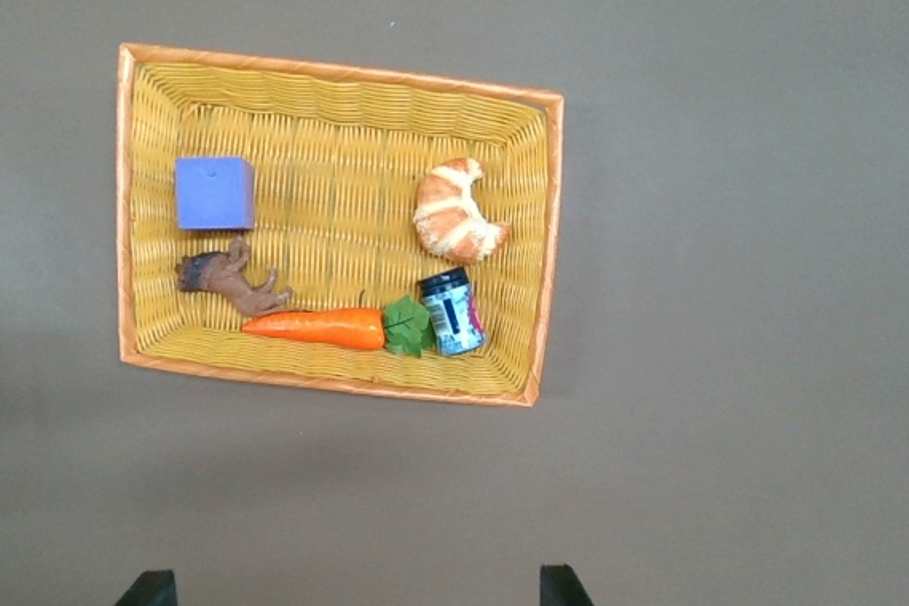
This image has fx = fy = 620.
Input: Centered and lined up on top of the yellow basket located at (340, 142), would the purple cube located at (212, 185) extend past both ends of it? Return JSON.
Output: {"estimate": "no"}
Input: Is it false that the yellow basket located at (340, 142) is bigger than the purple cube located at (212, 185) in real life? Return JSON.
Output: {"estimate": "no"}
Input: Taking x to grow rightward, would the offset dx = x_centre - x_object for the purple cube located at (212, 185) be positive or negative? Return JSON.
Output: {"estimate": "positive"}
Input: If the purple cube located at (212, 185) were nudged toward the picture's centre line, which way would it travel, right or left? Return JSON.
Output: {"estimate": "right"}
